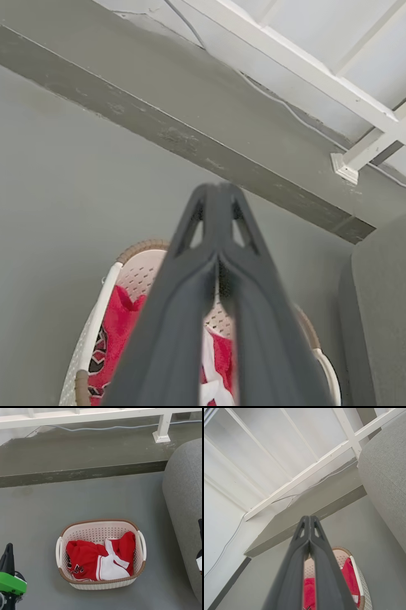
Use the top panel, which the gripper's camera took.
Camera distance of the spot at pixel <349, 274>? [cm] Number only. 72.6
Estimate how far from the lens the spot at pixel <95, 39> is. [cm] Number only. 76.1
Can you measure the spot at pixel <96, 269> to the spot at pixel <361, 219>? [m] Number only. 0.605
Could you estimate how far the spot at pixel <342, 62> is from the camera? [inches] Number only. 31.7
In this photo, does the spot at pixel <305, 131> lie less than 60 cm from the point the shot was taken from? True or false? False.
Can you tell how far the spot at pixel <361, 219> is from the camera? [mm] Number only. 910
